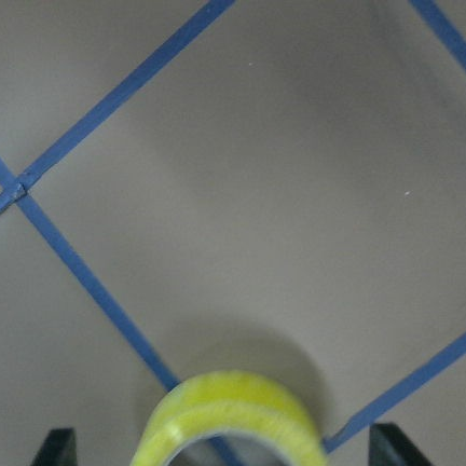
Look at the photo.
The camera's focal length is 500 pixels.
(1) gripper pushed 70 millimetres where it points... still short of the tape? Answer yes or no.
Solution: yes
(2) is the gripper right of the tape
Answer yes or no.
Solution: no
